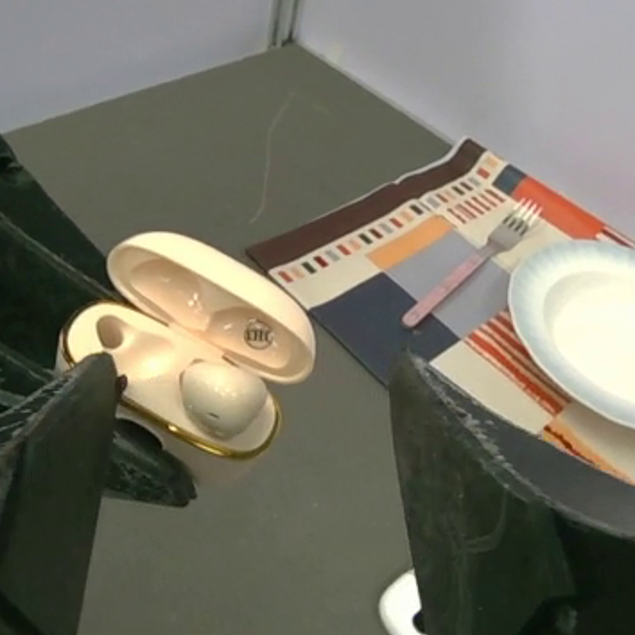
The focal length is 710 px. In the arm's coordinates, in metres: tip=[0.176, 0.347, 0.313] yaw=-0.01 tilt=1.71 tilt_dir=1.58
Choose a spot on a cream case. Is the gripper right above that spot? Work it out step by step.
Cream case: at (205, 309)
Where the gripper would land: (250, 385)
Gap right in the picture ≈ -0.011 m
Gap up in the picture ≈ 0.022 m
Picture right, in the arm's axes = (cos(yaw), sin(yaw)) = (cos(-0.01), sin(-0.01)) = (1.000, -0.010)
Picture up, in the arm's axes = (-sin(yaw), cos(yaw)) = (0.010, 1.000)
Move = gap right * picture right + gap up * picture up = -0.011 * (1.000, -0.010) + 0.022 * (0.010, 1.000) = (-0.011, 0.022) m
Goal = tip + move = (0.176, 0.347) + (-0.011, 0.022) = (0.165, 0.369) m
Length of the move = sqrt((-0.011)^2 + 0.022^2) = 0.025 m
Lined up (within 0.02 m)? 0.025 >= 0.02, so no
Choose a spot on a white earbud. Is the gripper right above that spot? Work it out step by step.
White earbud: at (225, 395)
Where the gripper would land: (250, 385)
Gap right in the picture ≈ -0.005 m
Gap up in the picture ≈ -0.004 m
Picture right, in the arm's axes = (cos(yaw), sin(yaw)) = (cos(-0.01), sin(-0.01)) = (1.000, -0.010)
Picture up, in the arm's axes = (-sin(yaw), cos(yaw)) = (0.010, 1.000)
Move = gap right * picture right + gap up * picture up = -0.005 * (1.000, -0.010) + (-0.004) * (0.010, 1.000) = (-0.005, -0.004) m
Goal = tip + move = (0.176, 0.347) + (-0.005, -0.004) = (0.171, 0.343) m
Length of the move = sqrt((-0.005)^2 + (-0.004)^2) = 0.006 m
Lined up (within 0.02 m)? 0.006 < 0.02, so yes
